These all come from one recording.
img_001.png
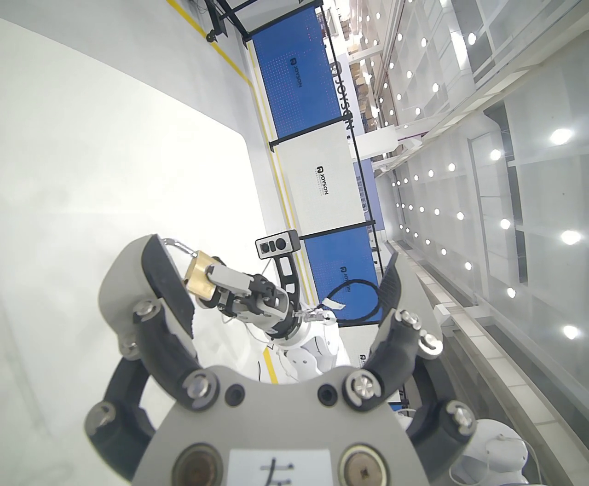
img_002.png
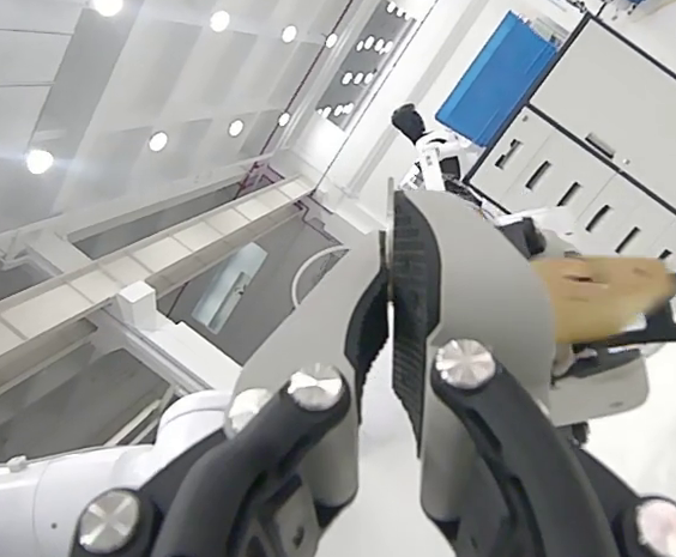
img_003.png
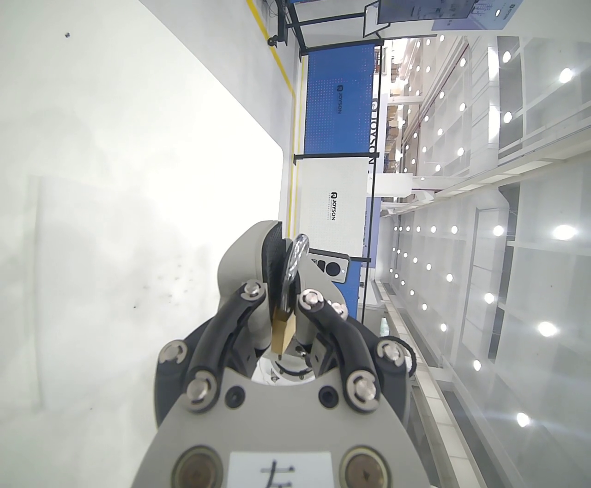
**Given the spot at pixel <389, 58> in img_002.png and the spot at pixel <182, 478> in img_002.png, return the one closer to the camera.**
Pretty sure it's the spot at pixel <182, 478> in img_002.png.

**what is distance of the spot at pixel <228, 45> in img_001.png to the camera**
Maybe 7.3 feet.

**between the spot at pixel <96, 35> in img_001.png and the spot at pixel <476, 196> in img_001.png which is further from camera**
The spot at pixel <476, 196> in img_001.png is farther.

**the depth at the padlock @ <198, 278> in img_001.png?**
The camera is 0.8 feet from the padlock @ <198, 278> in img_001.png.

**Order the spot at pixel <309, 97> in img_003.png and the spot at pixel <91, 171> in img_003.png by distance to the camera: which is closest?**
The spot at pixel <91, 171> in img_003.png is in front.

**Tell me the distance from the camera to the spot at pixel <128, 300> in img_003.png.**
It's 0.8 feet away.

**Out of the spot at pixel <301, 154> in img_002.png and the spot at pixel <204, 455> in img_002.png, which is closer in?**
The spot at pixel <204, 455> in img_002.png is in front.

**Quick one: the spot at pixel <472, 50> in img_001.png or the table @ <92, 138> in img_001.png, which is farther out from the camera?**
That would be the spot at pixel <472, 50> in img_001.png.

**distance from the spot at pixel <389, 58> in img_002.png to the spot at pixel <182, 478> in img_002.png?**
Looks like 25.0 feet.

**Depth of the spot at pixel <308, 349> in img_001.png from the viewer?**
I'd say 1.2 feet.

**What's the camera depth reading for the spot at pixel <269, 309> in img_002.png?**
Around 23.5 feet.

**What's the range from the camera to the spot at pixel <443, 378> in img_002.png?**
Close to 0.3 feet.

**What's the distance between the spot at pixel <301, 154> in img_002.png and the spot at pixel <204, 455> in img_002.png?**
~25.4 feet

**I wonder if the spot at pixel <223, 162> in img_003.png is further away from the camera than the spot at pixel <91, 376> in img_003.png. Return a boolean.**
true

